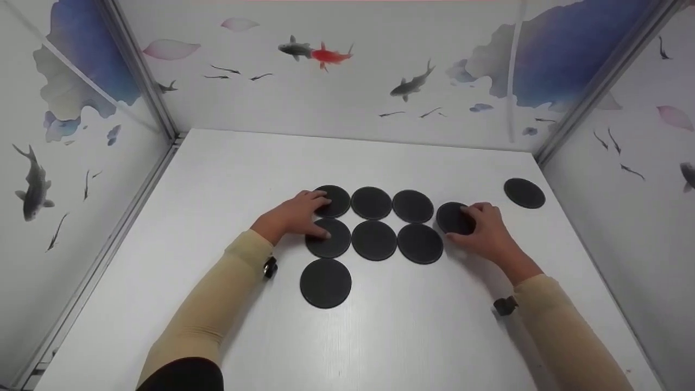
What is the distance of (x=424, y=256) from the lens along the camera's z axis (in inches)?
26.59

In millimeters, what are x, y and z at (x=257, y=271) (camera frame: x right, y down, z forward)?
(-160, 145, 546)

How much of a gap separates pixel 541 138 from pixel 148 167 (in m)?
1.197

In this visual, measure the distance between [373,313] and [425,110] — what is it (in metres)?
0.592

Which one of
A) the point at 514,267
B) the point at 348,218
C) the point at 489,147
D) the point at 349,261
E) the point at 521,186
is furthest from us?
the point at 489,147

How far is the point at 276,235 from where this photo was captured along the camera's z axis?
0.581 m

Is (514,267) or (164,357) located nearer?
(164,357)

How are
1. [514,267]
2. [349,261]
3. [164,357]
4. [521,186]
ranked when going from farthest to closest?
[521,186]
[349,261]
[514,267]
[164,357]

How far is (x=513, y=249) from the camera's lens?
0.580 meters

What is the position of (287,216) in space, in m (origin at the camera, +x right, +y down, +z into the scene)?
(-0.117, 0.046, 0.615)

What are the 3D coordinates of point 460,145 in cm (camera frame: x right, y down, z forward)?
(39.4, -16.5, 95.8)

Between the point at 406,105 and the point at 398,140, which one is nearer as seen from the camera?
the point at 406,105

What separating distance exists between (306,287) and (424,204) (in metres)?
0.380

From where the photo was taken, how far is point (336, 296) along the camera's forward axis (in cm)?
60.2

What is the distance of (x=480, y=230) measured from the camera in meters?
0.619

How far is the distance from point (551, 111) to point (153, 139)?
3.858 feet

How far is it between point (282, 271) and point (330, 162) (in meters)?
0.733

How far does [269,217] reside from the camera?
60.2 cm

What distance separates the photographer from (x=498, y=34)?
0.690m

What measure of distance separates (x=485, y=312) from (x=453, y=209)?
23.7cm

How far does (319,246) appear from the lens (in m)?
0.673

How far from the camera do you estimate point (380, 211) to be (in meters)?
0.754
